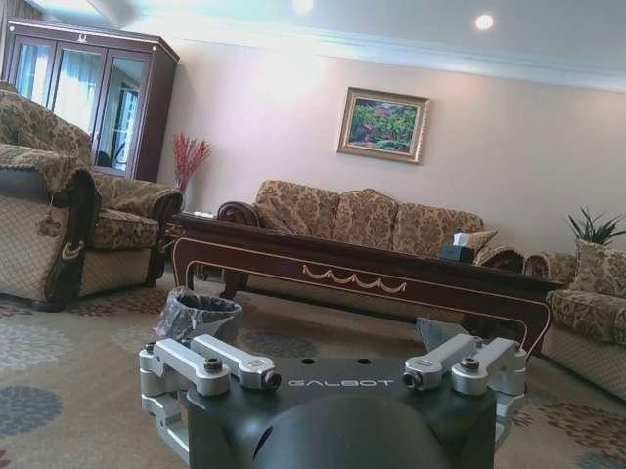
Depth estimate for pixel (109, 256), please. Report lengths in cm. 194.9 centimetres.
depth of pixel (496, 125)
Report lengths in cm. 358.0 centimetres.
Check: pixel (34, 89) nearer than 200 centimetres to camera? Nope.
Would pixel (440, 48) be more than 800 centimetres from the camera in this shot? Nope.
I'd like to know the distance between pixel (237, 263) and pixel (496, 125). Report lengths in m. 3.031 metres.
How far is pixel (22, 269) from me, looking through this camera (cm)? 158.1 centimetres.
